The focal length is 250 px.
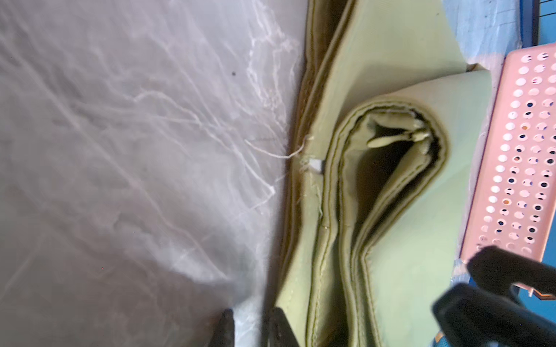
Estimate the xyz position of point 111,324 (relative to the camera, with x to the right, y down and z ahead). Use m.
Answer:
(-0.046, 0.040, 0.063)

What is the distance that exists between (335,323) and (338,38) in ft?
0.420

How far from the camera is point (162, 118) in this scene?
0.216 feet

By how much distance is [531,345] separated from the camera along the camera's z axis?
0.258ft

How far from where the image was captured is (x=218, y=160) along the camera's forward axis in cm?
8.0

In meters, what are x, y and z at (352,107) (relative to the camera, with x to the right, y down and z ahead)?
(0.032, -0.027, 0.114)

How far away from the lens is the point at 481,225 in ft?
1.374

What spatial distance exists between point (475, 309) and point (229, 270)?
85 millimetres

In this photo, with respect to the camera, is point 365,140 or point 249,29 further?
point 365,140

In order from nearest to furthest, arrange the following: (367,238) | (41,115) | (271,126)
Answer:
(41,115) < (271,126) < (367,238)

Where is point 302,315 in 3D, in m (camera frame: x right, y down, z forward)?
(0.011, 0.065, 0.118)

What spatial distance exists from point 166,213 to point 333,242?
0.078m

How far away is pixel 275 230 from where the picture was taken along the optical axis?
10.5 centimetres

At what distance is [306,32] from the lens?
0.100 metres

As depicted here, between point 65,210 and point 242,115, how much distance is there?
56 millimetres

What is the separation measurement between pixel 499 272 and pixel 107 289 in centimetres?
16.0

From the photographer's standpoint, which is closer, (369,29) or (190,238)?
(190,238)

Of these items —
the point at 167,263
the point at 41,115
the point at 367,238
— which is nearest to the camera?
the point at 41,115

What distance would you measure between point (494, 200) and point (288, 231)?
445 mm

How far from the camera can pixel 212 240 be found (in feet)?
0.273

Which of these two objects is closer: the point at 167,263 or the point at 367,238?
the point at 167,263

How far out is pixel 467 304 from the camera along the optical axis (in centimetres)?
8.9

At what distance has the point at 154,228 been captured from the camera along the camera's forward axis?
6.8 centimetres
